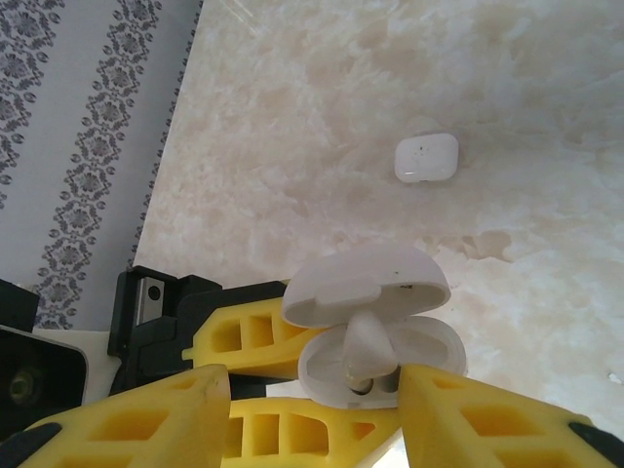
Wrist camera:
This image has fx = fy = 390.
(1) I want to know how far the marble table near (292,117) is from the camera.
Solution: 48.7 cm
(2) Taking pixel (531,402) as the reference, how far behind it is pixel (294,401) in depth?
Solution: 3.9 cm
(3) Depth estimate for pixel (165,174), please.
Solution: 61.7 cm
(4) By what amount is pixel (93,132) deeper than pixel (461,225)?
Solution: 25.6 cm
